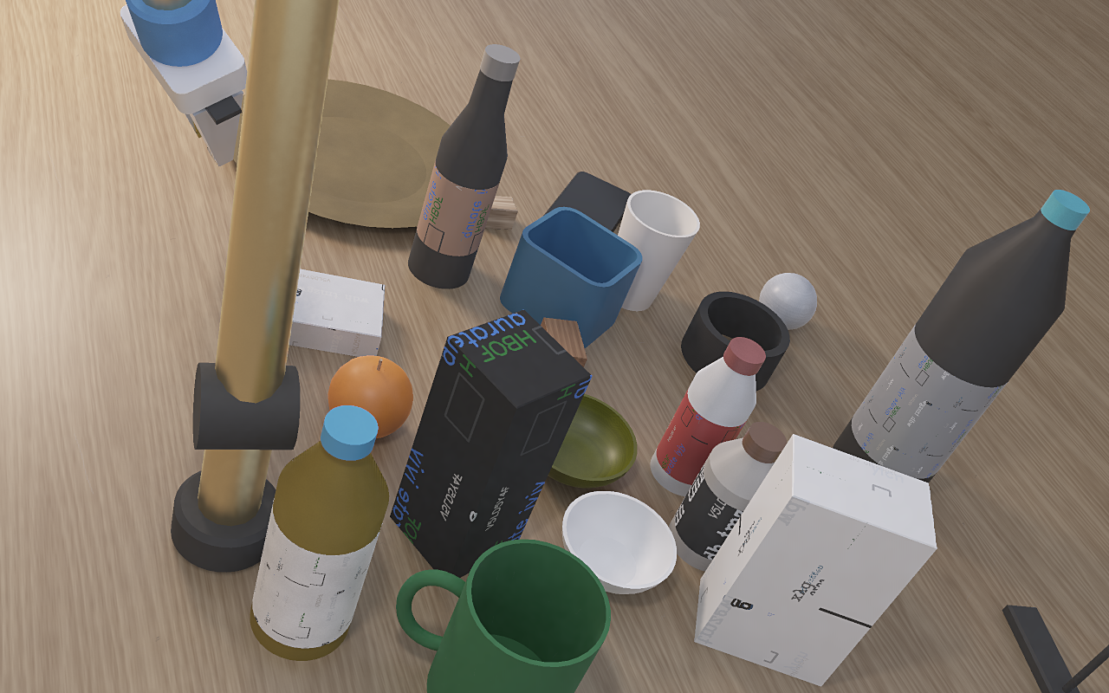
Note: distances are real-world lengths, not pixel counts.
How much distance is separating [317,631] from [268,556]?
0.062 metres

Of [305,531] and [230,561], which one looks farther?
[230,561]

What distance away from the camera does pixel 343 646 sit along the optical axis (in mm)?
726

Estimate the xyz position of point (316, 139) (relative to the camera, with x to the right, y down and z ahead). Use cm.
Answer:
(-12.8, -11.1, 59.5)

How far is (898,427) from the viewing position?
0.945 m

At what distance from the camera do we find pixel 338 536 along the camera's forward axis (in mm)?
629

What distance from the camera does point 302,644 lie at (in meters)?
0.697

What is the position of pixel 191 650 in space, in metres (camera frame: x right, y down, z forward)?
(-0.228, 0.191, 0.692)

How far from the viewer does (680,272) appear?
1.175 m

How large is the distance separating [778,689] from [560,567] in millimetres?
217

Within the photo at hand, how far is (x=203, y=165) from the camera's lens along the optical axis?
1.062 m

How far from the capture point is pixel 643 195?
3.518ft

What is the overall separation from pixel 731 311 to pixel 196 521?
573mm

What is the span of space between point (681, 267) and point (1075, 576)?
48.3 centimetres

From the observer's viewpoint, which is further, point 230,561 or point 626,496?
point 626,496

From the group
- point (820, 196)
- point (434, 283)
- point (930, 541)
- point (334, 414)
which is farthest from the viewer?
point (820, 196)

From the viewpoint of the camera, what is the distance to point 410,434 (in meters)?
0.884
